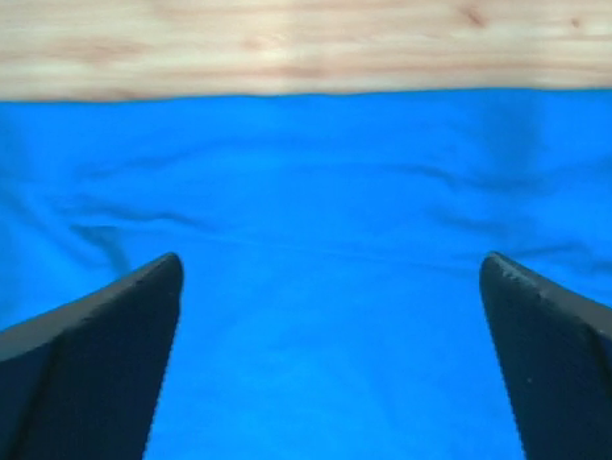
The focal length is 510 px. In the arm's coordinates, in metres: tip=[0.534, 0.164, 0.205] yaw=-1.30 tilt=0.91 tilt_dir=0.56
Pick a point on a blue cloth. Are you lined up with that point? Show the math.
Blue cloth: pixel (332, 223)
Where the gripper would land if it went straight down: (433, 226)
Error right in the picture ≈ -0.065 m
Error up in the picture ≈ 0.000 m
Picture right, in the arm's axes = (cos(yaw), sin(yaw)) = (cos(-1.30), sin(-1.30)) = (0.267, -0.964)
Picture up, in the arm's axes = (-sin(yaw), cos(yaw)) = (0.964, 0.267)
Move = error right × picture right + error up × picture up = -0.065 × (0.267, -0.964) + 0.000 × (0.964, 0.267) = (-0.017, 0.063) m
New position = tip + move = (0.534, 0.164) + (-0.017, 0.063) = (0.517, 0.227) m
Length of the move = √((-0.017)² + 0.063²) = 0.065 m
Lined up (within 0.02 m)? 0.065 ≥ 0.02, so no
